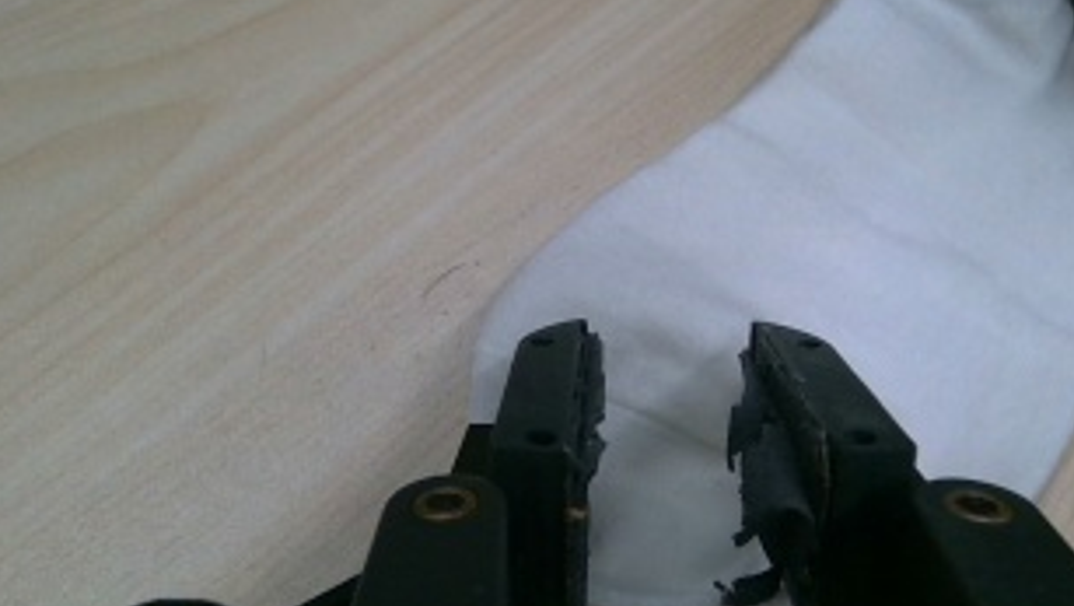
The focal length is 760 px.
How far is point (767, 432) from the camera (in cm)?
9.0
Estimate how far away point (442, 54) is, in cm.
15.7
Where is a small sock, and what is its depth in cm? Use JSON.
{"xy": [928, 208], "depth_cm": 14.4}
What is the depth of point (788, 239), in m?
0.13
